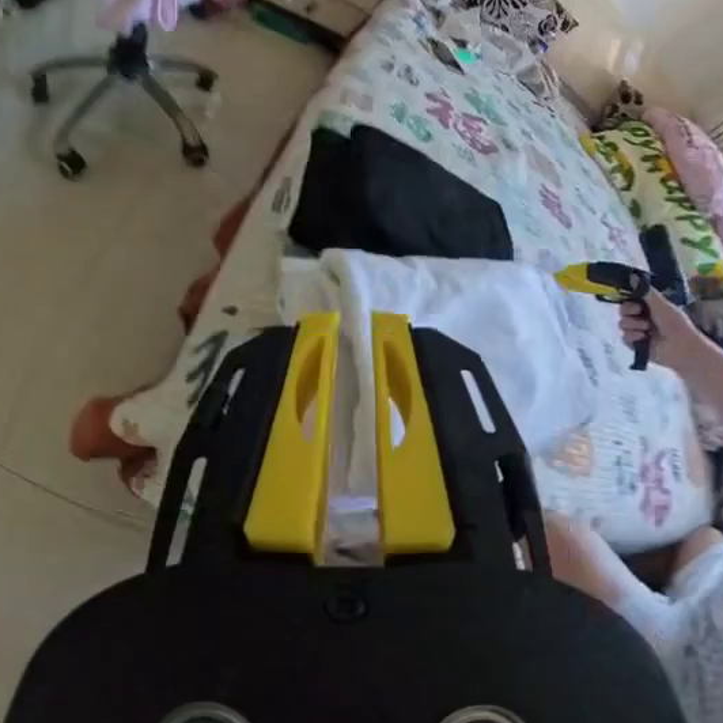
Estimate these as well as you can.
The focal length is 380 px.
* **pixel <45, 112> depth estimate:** 654 mm.
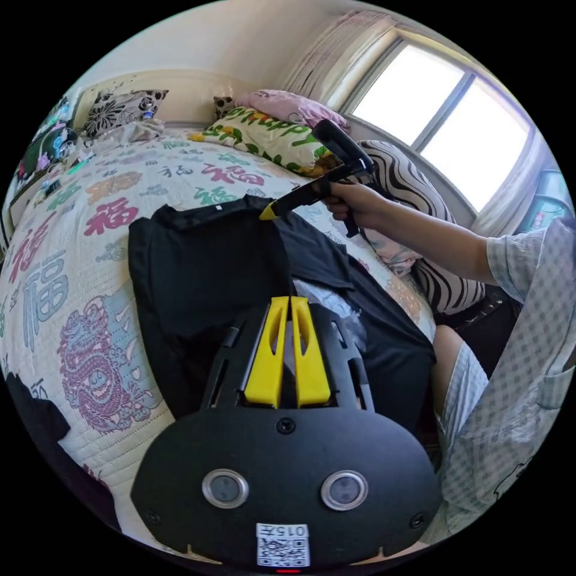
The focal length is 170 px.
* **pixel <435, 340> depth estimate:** 474 mm.
